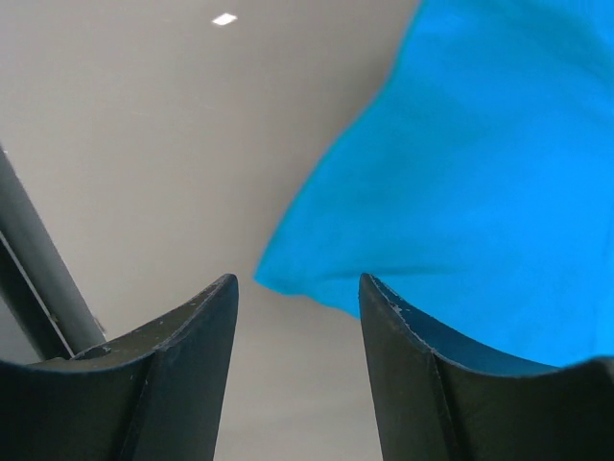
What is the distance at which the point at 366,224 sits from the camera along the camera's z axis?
0.604 feet

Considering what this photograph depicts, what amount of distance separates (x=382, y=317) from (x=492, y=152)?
0.359 ft

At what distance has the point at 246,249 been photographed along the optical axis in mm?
191

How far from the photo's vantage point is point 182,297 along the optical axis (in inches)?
7.94

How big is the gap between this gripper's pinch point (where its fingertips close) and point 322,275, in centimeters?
4.7

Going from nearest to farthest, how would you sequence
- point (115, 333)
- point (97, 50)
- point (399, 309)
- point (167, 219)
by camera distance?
point (399, 309)
point (97, 50)
point (167, 219)
point (115, 333)

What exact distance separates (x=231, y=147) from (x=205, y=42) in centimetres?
4.4

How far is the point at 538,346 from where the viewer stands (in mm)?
209

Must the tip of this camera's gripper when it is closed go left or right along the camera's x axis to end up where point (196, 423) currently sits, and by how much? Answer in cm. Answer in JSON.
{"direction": "left", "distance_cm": 2.3}

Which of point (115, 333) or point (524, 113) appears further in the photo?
point (115, 333)

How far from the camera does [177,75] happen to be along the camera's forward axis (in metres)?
0.162

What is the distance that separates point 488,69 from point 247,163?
113mm

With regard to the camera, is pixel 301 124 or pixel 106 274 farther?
pixel 106 274

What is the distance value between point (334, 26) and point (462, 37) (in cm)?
5.3

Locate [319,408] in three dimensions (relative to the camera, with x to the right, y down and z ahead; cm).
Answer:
(0.8, 10.8, 23.1)

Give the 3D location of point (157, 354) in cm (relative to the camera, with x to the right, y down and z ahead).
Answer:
(-3.0, 2.4, 7.5)

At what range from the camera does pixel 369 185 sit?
0.582 feet

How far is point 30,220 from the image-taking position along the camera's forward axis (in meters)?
0.187

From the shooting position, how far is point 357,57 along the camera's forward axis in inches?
6.24

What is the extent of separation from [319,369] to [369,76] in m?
0.159

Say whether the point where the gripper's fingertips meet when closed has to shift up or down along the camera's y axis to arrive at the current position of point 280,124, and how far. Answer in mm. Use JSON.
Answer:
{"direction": "up", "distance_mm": 69}

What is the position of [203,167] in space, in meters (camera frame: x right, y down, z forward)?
(-0.048, -0.031, 0.176)

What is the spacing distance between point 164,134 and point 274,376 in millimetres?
147

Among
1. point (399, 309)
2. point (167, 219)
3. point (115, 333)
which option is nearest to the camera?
point (399, 309)

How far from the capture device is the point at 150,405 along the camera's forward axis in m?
0.064

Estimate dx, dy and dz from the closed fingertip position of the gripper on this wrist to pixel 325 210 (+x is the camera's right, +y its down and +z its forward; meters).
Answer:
(0.013, -0.031, 0.033)

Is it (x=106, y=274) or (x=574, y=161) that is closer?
(x=574, y=161)
